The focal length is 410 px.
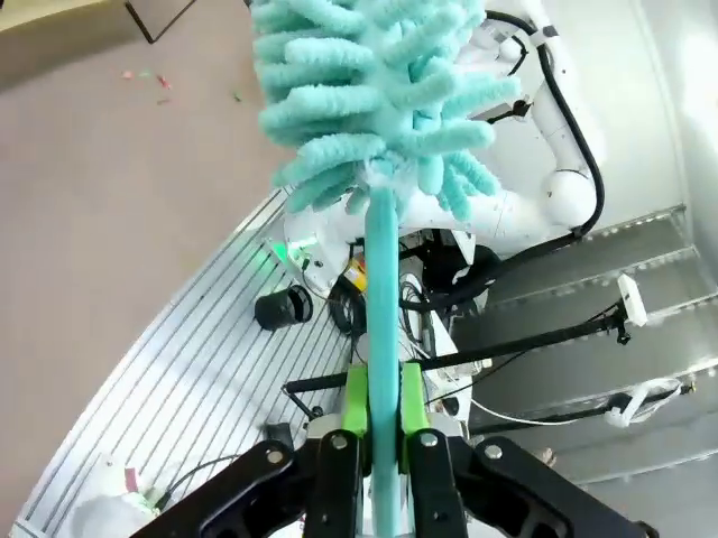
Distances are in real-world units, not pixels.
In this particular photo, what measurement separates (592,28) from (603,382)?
2760 mm

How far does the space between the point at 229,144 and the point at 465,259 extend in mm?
1713

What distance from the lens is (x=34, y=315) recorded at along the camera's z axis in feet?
1.19

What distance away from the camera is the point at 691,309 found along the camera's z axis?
2.29 meters

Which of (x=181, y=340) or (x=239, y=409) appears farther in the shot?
(x=239, y=409)

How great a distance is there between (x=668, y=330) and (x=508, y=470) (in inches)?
124.43

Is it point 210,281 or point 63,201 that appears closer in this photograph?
point 63,201

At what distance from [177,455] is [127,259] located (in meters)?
0.35

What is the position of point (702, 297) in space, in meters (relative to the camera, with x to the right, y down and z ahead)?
(2.596, 0.168, 2.294)

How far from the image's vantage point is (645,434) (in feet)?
6.32

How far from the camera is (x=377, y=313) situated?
4.80 inches

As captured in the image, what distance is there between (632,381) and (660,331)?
1.538 feet

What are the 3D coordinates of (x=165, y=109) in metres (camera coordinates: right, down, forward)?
(-0.332, -0.284, 0.601)

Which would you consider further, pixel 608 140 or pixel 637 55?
pixel 608 140

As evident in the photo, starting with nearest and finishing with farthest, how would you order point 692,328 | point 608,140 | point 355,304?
1. point 355,304
2. point 692,328
3. point 608,140

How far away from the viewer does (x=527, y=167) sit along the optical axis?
11.475 feet

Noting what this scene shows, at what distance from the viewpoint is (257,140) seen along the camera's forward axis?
790mm

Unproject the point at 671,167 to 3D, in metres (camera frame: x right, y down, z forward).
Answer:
(2.921, -1.012, 2.926)

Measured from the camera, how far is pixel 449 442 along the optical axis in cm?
10.8

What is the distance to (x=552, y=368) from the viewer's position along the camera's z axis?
2.81 m

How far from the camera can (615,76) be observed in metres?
2.66

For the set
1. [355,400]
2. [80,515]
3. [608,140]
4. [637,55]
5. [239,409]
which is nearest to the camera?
[355,400]

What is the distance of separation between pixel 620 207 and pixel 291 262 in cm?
367.1
